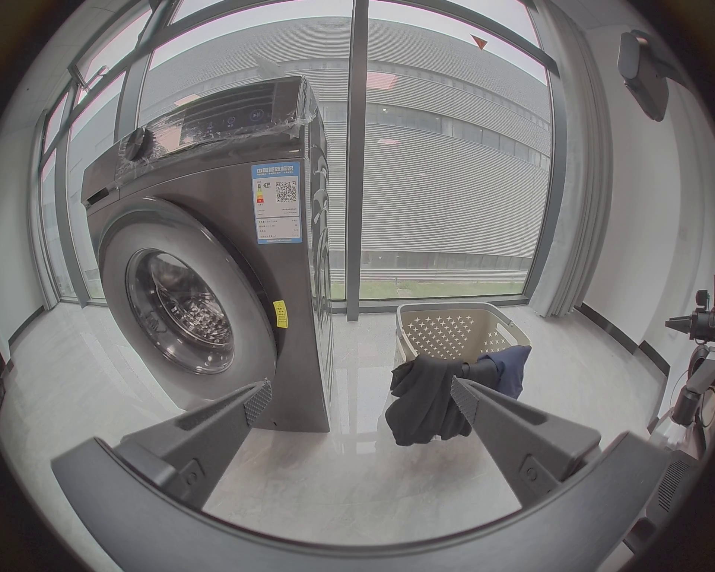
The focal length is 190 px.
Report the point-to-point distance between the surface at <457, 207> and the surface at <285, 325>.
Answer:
114.4 centimeters.
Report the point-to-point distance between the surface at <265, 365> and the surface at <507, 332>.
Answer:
68.6 centimeters.
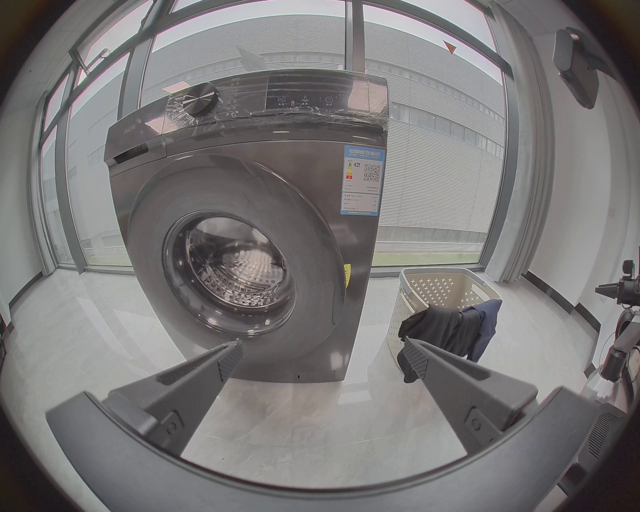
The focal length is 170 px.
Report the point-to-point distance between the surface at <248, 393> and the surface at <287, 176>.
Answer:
69.0 centimeters.
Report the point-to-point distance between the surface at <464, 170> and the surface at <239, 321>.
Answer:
164.8 centimeters.
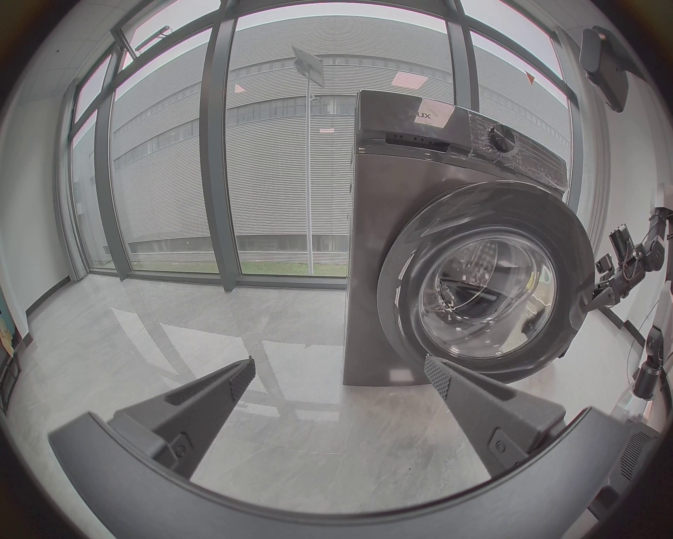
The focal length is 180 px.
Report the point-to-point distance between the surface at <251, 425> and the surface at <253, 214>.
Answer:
110.3 centimeters.
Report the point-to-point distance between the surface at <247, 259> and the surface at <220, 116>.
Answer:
96.9 centimeters.
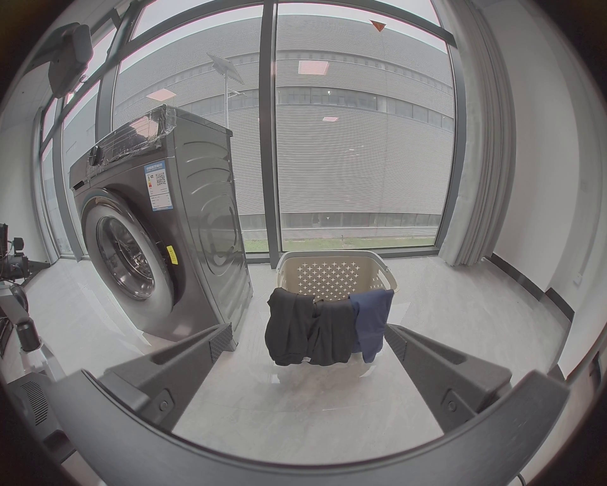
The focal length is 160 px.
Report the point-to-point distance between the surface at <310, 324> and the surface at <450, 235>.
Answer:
134.1 centimeters.
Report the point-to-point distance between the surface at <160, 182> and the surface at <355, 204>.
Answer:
111.8 centimeters.
